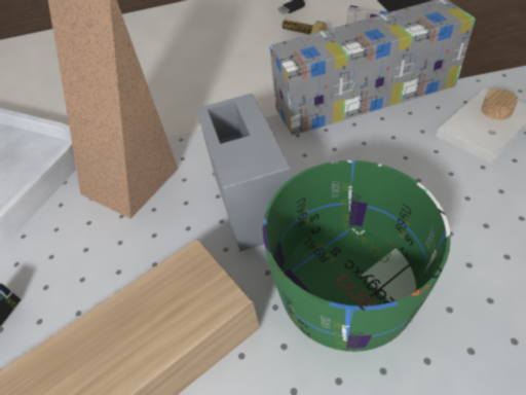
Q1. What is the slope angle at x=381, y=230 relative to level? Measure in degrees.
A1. 83

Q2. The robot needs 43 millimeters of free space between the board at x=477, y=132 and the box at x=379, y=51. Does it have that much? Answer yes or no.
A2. No

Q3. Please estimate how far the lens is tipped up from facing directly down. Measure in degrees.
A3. 41

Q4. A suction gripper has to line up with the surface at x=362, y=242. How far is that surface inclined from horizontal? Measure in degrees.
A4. 0

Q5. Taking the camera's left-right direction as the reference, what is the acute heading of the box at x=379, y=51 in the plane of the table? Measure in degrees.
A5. 19

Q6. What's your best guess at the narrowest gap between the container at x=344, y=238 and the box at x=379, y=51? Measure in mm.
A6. 108

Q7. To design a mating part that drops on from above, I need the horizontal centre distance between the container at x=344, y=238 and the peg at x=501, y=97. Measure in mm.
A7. 221

